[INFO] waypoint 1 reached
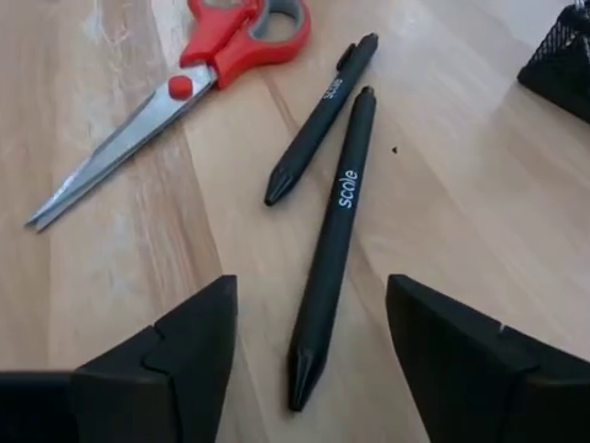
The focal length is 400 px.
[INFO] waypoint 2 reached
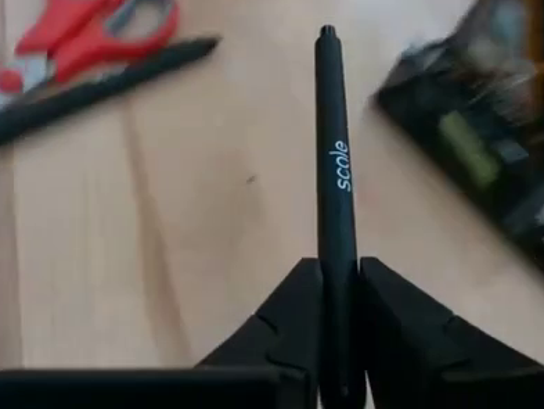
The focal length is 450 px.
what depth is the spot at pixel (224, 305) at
About 164 mm.
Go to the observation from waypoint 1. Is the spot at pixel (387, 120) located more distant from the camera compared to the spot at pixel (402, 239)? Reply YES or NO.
YES.
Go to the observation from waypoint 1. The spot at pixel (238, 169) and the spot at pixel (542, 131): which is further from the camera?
The spot at pixel (542, 131).
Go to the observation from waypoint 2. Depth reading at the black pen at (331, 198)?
About 113 mm.
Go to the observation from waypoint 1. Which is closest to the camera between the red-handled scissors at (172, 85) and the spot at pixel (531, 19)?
The red-handled scissors at (172, 85).
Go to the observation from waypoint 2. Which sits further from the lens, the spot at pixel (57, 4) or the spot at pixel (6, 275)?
The spot at pixel (57, 4).
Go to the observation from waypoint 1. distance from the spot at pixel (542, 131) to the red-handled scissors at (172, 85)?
About 177 mm.
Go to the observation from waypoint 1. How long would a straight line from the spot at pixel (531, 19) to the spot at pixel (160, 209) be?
About 316 mm.
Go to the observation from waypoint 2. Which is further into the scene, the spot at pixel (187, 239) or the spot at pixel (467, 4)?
The spot at pixel (467, 4).
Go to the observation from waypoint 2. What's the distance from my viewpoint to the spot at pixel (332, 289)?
About 96 mm.
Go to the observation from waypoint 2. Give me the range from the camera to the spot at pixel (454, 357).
About 60 mm.
